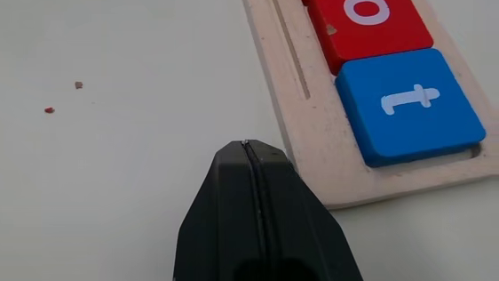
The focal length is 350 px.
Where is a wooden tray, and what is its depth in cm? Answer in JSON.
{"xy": [320, 142], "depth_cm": 10.5}
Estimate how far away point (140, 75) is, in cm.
12.9
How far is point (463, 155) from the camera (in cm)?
10.3
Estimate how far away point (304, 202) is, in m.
0.068
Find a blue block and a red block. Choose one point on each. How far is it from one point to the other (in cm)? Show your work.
Blue block: pixel (408, 110), depth ≈ 10.0 cm
Red block: pixel (368, 18), depth ≈ 11.7 cm
Gap across the image ≈ 3.2 cm
Depth gap = 11.7 − 10.0 = 1.7 cm
Total distance = √(gap across the image² + depth gap²) = √(3.2² + 1.7²) = 3.6 cm
